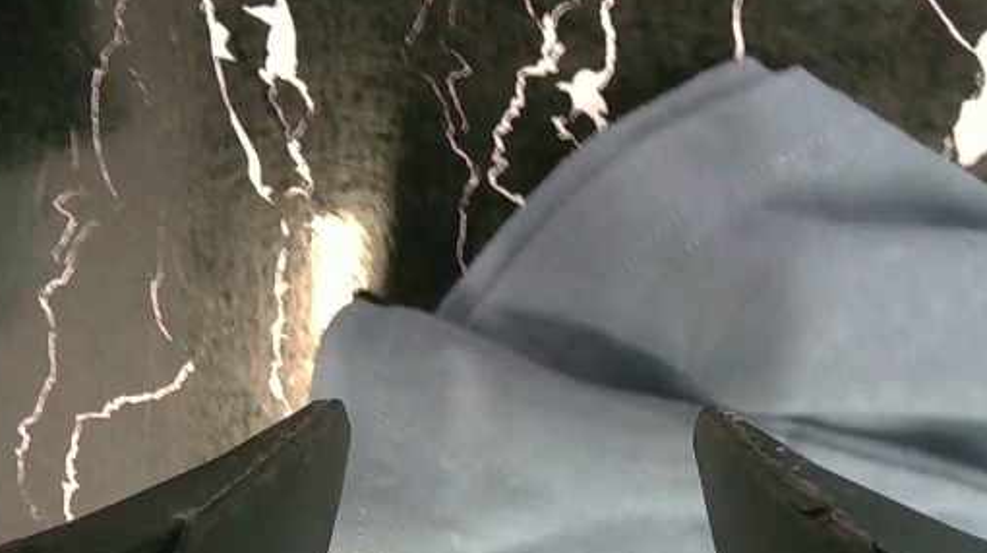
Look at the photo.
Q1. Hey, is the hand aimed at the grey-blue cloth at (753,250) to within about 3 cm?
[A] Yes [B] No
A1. B

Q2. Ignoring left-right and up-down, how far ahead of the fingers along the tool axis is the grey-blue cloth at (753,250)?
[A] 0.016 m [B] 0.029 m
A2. B

